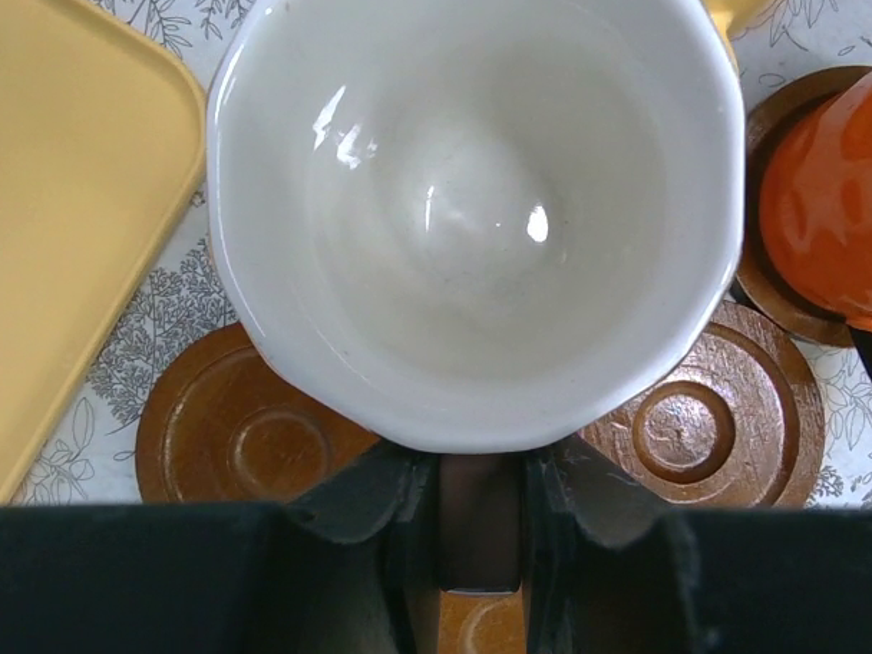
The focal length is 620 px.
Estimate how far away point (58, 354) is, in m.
0.241
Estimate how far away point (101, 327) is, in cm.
23.2
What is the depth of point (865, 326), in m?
0.225
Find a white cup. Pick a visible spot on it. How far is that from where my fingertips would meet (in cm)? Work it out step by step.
Where the fingertips would meet: at (490, 401), depth: about 14.9 cm
White cup: at (476, 129), depth: about 11.0 cm
Ahead = object depth - fingertip depth = 11.0 - 14.9 = -3.9 cm
Right of the fingertips: about -0.2 cm
Down from the fingertips: about -5.3 cm
Distance = sqrt(ahead^2 + right^2 + down^2) = sqrt((-3.9)^2 + (-0.2)^2 + (-5.3)^2) = 6.6 cm
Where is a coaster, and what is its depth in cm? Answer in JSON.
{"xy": [806, 320], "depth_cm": 24.0}
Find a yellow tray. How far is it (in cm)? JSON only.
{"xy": [46, 169], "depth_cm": 23.9}
